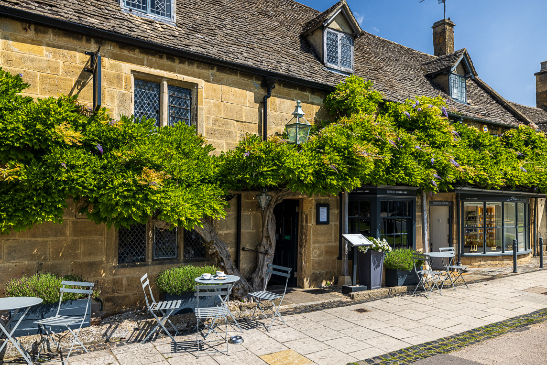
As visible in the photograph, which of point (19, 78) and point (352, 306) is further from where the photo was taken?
point (352, 306)

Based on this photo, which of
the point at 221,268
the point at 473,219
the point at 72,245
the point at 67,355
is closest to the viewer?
the point at 67,355

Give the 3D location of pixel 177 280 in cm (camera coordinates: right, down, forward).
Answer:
(-176, 179, 696)

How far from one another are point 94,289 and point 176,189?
2312 millimetres

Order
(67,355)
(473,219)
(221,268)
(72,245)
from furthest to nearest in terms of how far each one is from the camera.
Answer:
1. (473,219)
2. (221,268)
3. (72,245)
4. (67,355)

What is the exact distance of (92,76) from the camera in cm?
749

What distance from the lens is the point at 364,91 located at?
10559 mm

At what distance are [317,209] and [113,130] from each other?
5887mm

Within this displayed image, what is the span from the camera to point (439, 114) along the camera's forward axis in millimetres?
12024

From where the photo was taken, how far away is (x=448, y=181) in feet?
39.1

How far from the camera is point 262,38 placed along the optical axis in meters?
10.8

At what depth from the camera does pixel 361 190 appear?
11.1 meters

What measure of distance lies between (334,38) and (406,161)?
4711 millimetres

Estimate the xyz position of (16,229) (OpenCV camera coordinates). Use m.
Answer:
(-4.03, 0.73, 5.97)

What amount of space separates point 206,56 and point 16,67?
3.66 metres

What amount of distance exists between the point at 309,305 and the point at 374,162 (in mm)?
3674

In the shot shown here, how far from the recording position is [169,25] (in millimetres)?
8956

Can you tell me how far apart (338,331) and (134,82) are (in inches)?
253

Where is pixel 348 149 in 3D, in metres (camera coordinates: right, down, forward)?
(1.65, -0.73, 8.39)

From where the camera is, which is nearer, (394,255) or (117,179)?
(117,179)

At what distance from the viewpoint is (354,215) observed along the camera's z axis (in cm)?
1126

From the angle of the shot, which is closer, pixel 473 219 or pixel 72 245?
pixel 72 245

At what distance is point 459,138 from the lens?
12.9 m
